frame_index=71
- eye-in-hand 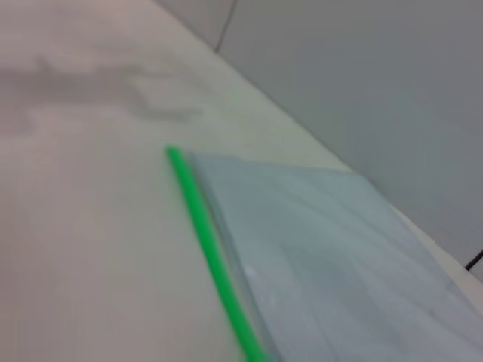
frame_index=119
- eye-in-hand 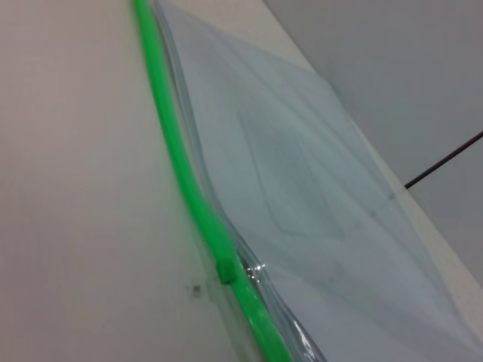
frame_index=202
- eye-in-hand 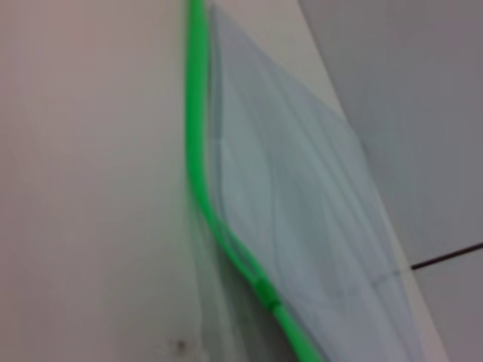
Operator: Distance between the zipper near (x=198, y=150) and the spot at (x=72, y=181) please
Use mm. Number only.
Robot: 86
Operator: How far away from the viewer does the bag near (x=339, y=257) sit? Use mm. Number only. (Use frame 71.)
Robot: 390
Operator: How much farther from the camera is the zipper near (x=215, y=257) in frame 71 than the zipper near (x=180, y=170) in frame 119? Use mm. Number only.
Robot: 64
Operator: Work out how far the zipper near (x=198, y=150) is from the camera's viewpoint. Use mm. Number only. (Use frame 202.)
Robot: 261
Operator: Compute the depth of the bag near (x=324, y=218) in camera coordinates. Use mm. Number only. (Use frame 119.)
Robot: 333
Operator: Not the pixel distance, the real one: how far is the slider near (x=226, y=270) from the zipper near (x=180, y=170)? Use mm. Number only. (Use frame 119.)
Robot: 65
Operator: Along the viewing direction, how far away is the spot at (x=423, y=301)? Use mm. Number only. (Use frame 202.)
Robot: 425
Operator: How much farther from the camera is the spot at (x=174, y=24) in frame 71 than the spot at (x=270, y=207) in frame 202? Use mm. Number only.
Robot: 378
